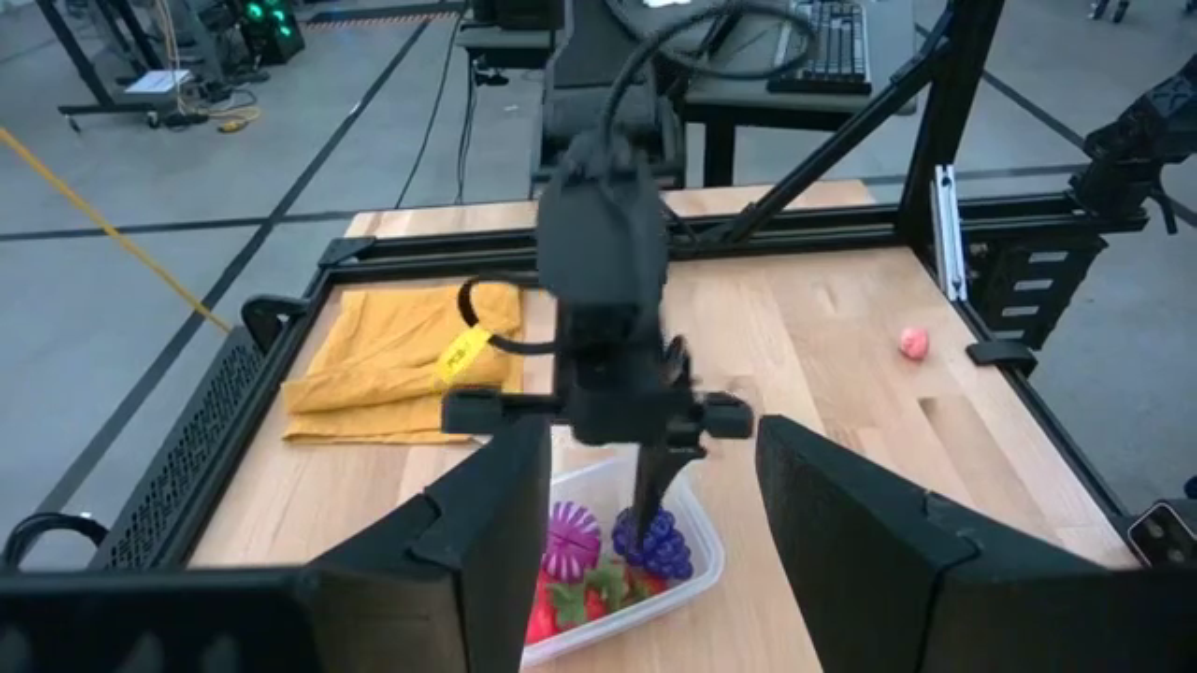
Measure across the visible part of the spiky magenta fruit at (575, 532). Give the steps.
Real span ≈ 5.4 cm
Endpoints: (567, 583), (580, 505)
Span in pixels = √((580 − 567)² + (583 − 505)²) = 79 px
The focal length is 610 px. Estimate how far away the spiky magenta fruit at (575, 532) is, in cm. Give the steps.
Depth = focal length × real span / span in pixels = 610 × 5.4 / 79 = 41.7 cm
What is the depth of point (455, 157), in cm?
311.9
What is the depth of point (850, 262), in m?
0.737
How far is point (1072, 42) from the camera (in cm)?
372.4
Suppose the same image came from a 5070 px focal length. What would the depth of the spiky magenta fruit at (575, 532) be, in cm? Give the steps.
Depth = focal length × real span / span in pixels = 5070 × 5.4 / 79 = 346.6 cm
